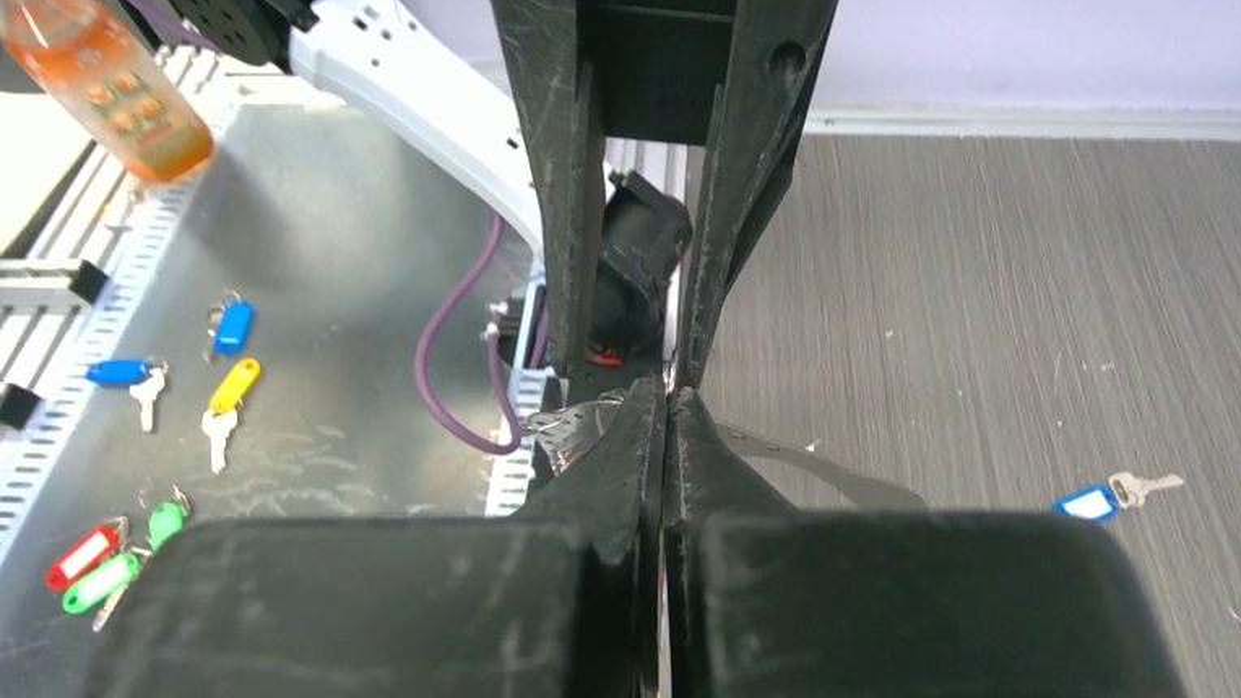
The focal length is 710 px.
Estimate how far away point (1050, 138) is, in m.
0.661
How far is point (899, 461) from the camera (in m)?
0.506
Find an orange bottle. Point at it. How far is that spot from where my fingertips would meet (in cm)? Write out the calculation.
Where the fingertips would meet: pixel (666, 402), depth: about 14.9 cm
Orange bottle: pixel (101, 68), depth: about 55.7 cm
Forward = object depth - fingertip depth = 55.7 - 14.9 = 40.8 cm
Right of the fingertips: about -46.1 cm
Down from the fingertips: about -21.7 cm
Distance = sqrt(forward^2 + right^2 + down^2) = sqrt(40.8^2 + (-46.1)^2 + (-21.7)^2) = 65.3 cm
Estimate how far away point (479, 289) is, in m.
0.592
